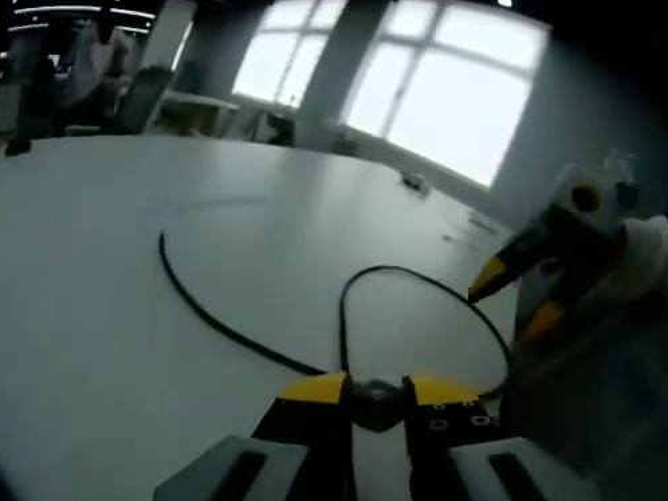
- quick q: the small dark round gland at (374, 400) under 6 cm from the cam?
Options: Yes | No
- No
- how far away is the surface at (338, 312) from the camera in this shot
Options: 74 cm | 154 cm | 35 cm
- 35 cm
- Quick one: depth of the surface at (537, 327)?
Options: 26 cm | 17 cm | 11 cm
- 17 cm
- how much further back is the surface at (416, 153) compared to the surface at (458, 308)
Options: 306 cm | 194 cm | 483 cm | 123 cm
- 194 cm
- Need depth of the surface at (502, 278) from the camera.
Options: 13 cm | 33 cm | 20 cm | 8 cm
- 20 cm
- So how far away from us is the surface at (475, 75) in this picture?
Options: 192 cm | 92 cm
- 192 cm
